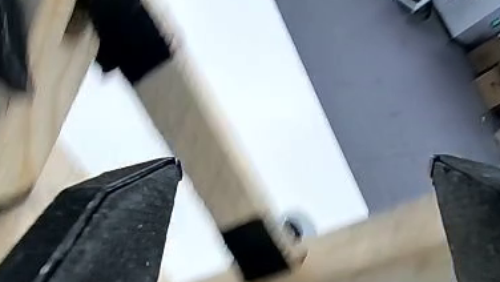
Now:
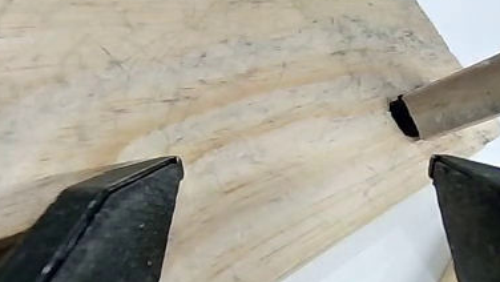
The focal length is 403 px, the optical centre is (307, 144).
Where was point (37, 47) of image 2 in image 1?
out of view
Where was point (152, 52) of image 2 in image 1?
out of view
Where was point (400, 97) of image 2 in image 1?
out of view
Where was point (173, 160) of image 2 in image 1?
on the gripper
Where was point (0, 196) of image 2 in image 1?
out of view
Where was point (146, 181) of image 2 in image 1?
on the gripper
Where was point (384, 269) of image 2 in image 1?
out of view
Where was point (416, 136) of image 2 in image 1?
out of view
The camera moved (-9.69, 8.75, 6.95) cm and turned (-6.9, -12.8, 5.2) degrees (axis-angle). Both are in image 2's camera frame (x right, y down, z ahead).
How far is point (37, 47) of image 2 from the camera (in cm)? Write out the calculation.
Match in image 1: out of view, so can't triangulate
Estimated depth ≈ 9.4 cm
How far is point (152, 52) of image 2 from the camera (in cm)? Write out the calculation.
Match in image 1: out of view, so can't triangulate
Estimated depth ≈ 10.9 cm
